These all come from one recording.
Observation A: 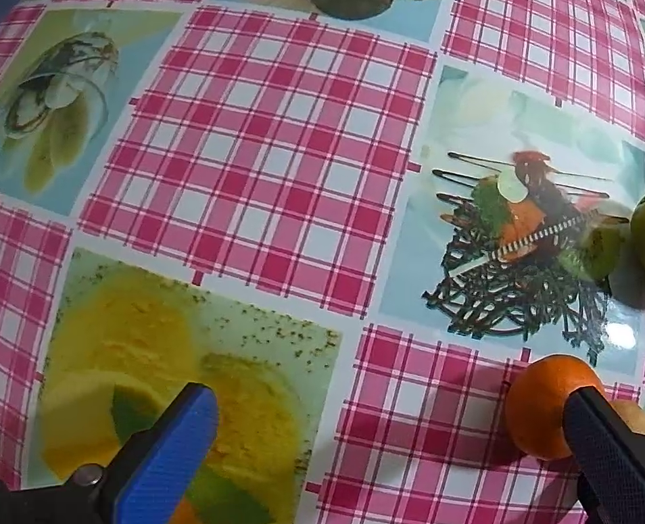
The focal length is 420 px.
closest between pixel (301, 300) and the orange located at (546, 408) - The orange located at (546, 408).
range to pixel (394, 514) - 0.123 m.
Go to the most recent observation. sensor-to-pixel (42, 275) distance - 0.145 m.
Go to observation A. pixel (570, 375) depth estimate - 0.107 m.
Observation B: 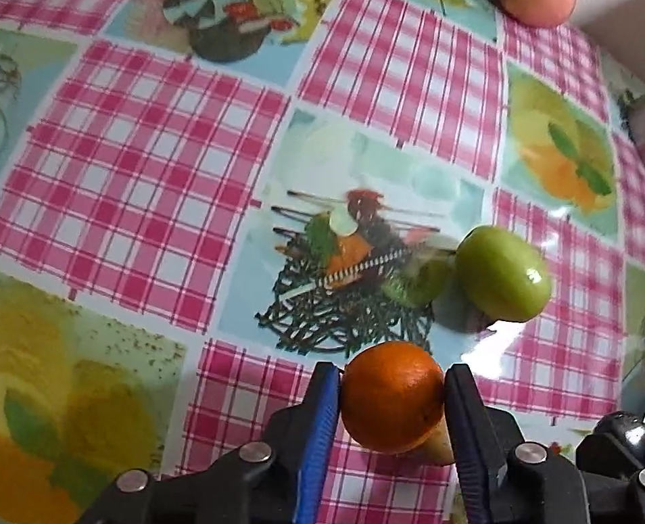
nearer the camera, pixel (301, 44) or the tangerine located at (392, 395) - The tangerine located at (392, 395).
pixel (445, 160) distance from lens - 0.214 m.
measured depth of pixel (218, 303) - 0.166 m.
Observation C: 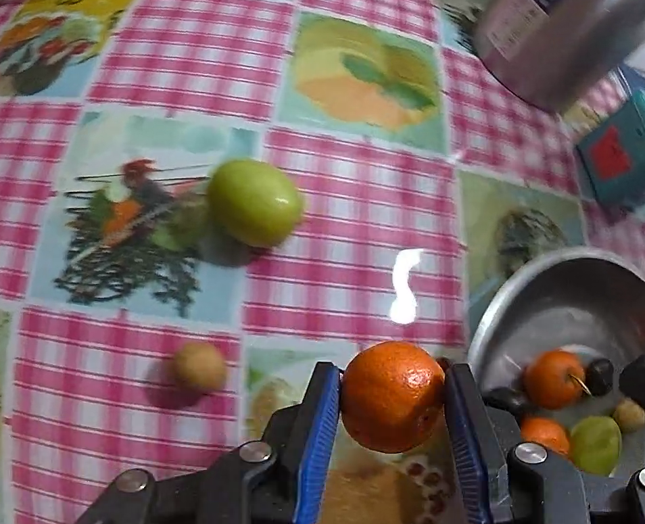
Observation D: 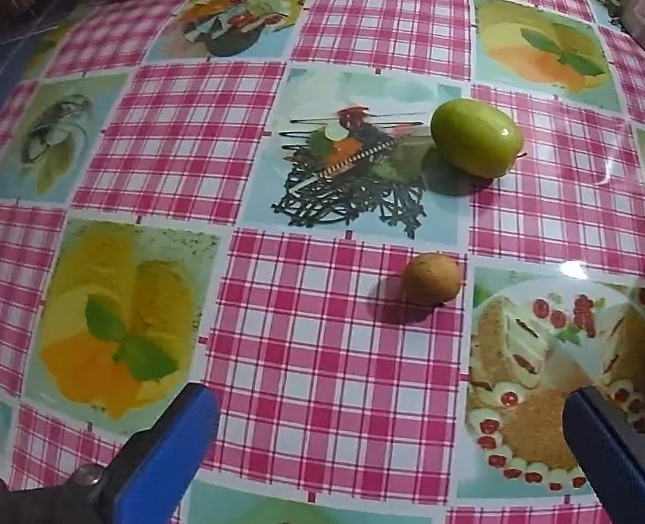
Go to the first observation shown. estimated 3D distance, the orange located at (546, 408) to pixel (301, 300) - 0.087 m.
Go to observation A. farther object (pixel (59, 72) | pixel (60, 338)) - Pixel (59, 72).
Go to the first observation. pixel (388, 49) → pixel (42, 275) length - 0.177 m.
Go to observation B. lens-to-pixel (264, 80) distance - 0.198 m.
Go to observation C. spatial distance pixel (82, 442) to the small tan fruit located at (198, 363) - 0.078 m.
